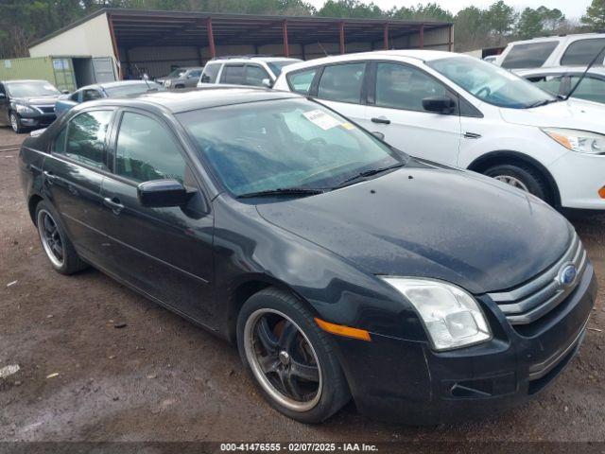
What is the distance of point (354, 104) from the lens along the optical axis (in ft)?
18.8

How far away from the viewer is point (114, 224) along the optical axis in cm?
338

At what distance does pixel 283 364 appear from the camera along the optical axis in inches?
101

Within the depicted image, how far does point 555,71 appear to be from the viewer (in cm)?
704

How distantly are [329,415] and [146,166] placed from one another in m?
1.88

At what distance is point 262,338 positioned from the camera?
262 centimetres

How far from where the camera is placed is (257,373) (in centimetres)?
267

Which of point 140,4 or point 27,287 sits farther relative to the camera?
point 140,4

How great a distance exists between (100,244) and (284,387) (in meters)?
1.89

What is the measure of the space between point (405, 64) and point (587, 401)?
388 cm

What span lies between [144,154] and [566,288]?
2.53m

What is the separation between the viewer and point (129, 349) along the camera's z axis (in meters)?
3.32

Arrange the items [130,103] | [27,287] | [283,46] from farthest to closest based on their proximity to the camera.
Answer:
[283,46]
[27,287]
[130,103]

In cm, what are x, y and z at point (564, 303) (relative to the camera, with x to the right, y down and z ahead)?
(121, 35, 230)

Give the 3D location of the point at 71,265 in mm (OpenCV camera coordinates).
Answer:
(-2031, 336, 4395)

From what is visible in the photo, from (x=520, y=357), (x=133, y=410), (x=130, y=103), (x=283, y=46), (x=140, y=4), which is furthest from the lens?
(x=140, y=4)

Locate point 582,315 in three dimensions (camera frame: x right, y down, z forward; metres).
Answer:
(1.33, 0.42, 2.37)

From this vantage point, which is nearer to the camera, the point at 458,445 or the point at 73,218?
the point at 458,445

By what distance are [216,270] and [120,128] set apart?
56.4 inches

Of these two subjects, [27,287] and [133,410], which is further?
[27,287]

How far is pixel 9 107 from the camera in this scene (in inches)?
593

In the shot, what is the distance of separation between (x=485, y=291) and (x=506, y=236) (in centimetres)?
44

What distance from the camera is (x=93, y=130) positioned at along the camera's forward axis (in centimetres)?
377
